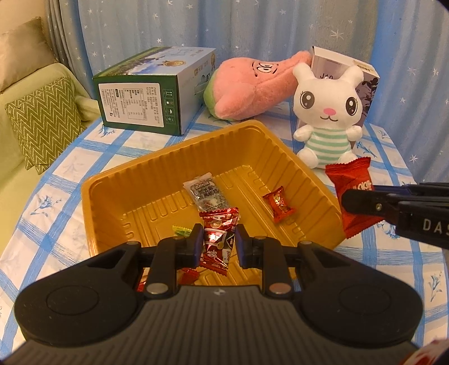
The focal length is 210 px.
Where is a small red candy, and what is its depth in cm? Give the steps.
Pixel: (279, 203)
Edges: (272, 191), (285, 218)
Apparent size = √((285 - 272)² + (218 - 191)²) = 30 px
True size ≈ 4.1 cm
Distance from the camera = focal length × true size / apparent size = 210 × 4.1 / 30 = 28.7 cm
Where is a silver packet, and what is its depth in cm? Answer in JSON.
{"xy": [206, 193], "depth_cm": 27.5}
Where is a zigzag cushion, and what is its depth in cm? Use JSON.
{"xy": [45, 120], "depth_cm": 72.9}
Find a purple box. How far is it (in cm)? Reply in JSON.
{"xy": [368, 84], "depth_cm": 28.5}
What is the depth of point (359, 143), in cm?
42.1
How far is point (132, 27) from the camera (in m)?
0.658
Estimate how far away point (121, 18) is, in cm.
63.8
